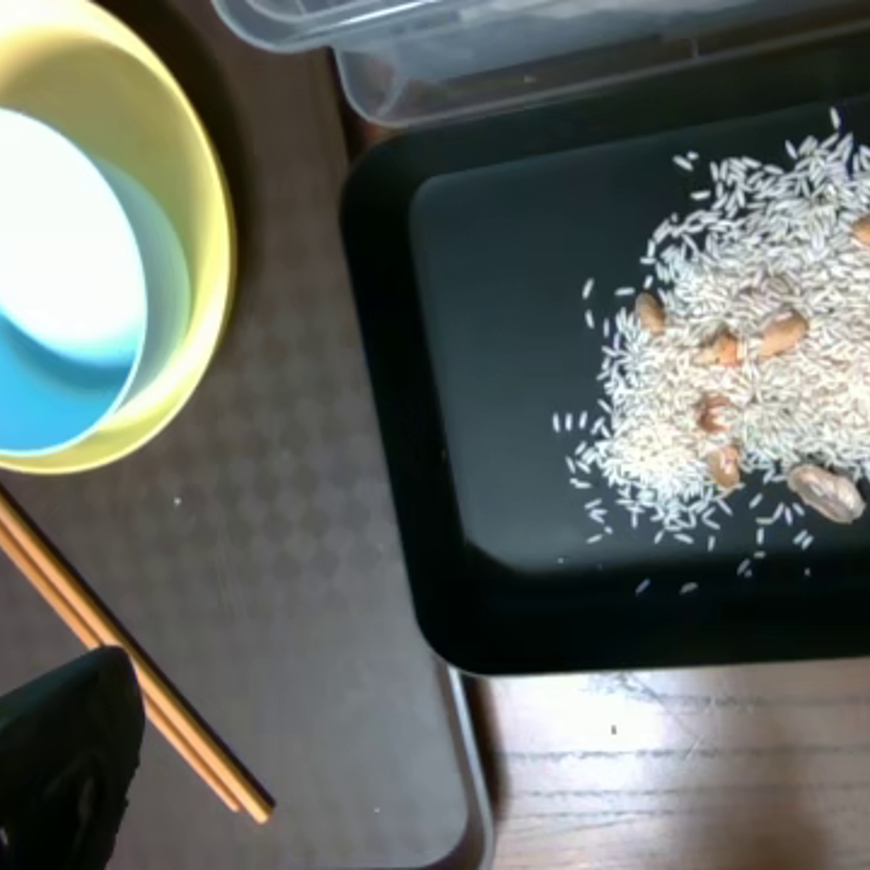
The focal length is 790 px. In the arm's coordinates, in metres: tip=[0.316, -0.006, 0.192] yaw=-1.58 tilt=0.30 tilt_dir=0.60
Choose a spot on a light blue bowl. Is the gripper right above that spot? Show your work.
Light blue bowl: pixel (1, 293)
Going straight down, the gripper lands at: (617, 429)
Offset right in the picture ~ -0.251 m
Offset up in the picture ~ 0.049 m
Picture right, in the arm's axes = (cos(yaw), sin(yaw)) = (cos(-1.58), sin(-1.58)) = (-0.009, -1.000)
Picture up, in the arm's axes = (-sin(yaw), cos(yaw)) = (1.000, -0.009)
Move = offset right * picture right + offset up * picture up = -0.251 * (-0.009, -1.000) + 0.049 * (1.000, -0.009) = (0.051, 0.251) m
Target = tip + move = (0.316, -0.006) + (0.051, 0.251) = (0.367, 0.245) m
Length of the move = sqrt(0.051**2 + 0.251**2) = 0.256 m
Lined up (within 0.02 m)? 0.256 >= 0.02, so no
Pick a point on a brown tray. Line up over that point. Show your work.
Brown tray: pixel (225, 535)
Going straight down, the gripper lands at: (617, 429)
Offset right in the picture ~ -0.163 m
Offset up in the picture ~ -0.051 m
Picture right, in the arm's axes = (cos(yaw), sin(yaw)) = (cos(-1.58), sin(-1.58)) = (-0.009, -1.000)
Picture up, in the arm's axes = (-sin(yaw), cos(yaw)) = (1.000, -0.009)
Move = offset right * picture right + offset up * picture up = -0.163 * (-0.009, -1.000) + (-0.051) * (1.000, -0.009) = (-0.050, 0.163) m
Target = tip + move = (0.316, -0.006) + (-0.050, 0.163) = (0.266, 0.157) m
Length of the move = sqrt((-0.050)**2 + 0.163**2) = 0.170 m
Lined up before moving (within 0.02 m)? 0.170 >= 0.02, so no
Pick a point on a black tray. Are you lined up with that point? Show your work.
Black tray: pixel (501, 206)
Going straight down, the gripper lands at: (617, 429)
Offset right in the picture ~ -0.043 m
Offset up in the picture ~ 0.080 m
Picture right, in the arm's axes = (cos(yaw), sin(yaw)) = (cos(-1.58), sin(-1.58)) = (-0.009, -1.000)
Picture up, in the arm's axes = (-sin(yaw), cos(yaw)) = (1.000, -0.009)
Move = offset right * picture right + offset up * picture up = -0.043 * (-0.009, -1.000) + 0.080 * (1.000, -0.009) = (0.080, 0.042) m
Target = tip + move = (0.316, -0.006) + (0.080, 0.042) = (0.396, 0.036) m
Length of the move = sqrt(0.080**2 + 0.042**2) = 0.090 m
Lined up (within 0.02 m)? 0.090 >= 0.02, so no
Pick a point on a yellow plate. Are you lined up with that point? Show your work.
Yellow plate: pixel (44, 59)
Going straight down, the gripper lands at: (617, 429)
Offset right in the picture ~ -0.221 m
Offset up in the picture ~ 0.138 m
Picture right, in the arm's axes = (cos(yaw), sin(yaw)) = (cos(-1.58), sin(-1.58)) = (-0.009, -1.000)
Picture up, in the arm's axes = (-sin(yaw), cos(yaw)) = (1.000, -0.009)
Move = offset right * picture right + offset up * picture up = -0.221 * (-0.009, -1.000) + 0.138 * (1.000, -0.009) = (0.140, 0.220) m
Target = tip + move = (0.316, -0.006) + (0.140, 0.220) = (0.456, 0.214) m
Length of the move = sqrt(0.140**2 + 0.220**2) = 0.261 m
Lined up (within 0.02 m)? 0.261 >= 0.02, so no
